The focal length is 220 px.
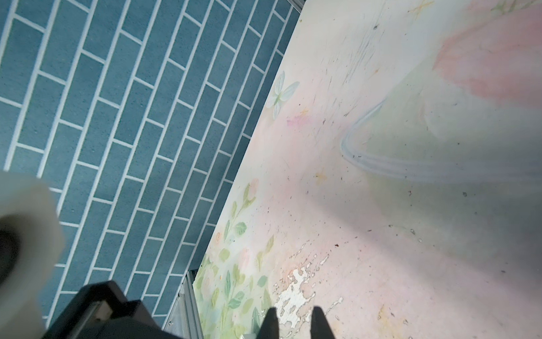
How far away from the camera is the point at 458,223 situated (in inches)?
6.32

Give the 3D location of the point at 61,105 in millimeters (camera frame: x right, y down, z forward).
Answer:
(-380, -107, 462)

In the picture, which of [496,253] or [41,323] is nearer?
[41,323]

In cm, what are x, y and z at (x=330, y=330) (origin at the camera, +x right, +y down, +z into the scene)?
(2.1, 5.3, 7.3)

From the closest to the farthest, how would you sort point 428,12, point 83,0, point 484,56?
1. point 484,56
2. point 428,12
3. point 83,0

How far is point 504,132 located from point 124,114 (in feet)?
1.95

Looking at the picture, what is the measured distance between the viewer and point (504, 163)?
151 mm

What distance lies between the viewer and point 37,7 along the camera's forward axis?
428 millimetres

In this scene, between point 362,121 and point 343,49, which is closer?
point 362,121

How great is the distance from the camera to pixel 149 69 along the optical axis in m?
0.51

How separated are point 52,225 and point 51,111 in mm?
529

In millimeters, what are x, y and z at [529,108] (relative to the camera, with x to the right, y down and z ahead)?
(188, -42, 150)

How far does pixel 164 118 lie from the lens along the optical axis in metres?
0.54

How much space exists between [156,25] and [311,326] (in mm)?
578

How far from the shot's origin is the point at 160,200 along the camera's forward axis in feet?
1.87

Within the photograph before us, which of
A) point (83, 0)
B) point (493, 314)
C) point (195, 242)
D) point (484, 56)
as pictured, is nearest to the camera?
point (493, 314)

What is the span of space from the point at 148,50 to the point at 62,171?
0.28m

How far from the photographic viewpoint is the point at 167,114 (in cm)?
53.7

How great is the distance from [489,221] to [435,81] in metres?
0.14

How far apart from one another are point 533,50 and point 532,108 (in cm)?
4.7

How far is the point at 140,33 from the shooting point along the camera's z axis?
0.49m

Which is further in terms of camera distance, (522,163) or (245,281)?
(245,281)

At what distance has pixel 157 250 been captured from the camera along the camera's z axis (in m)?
0.59
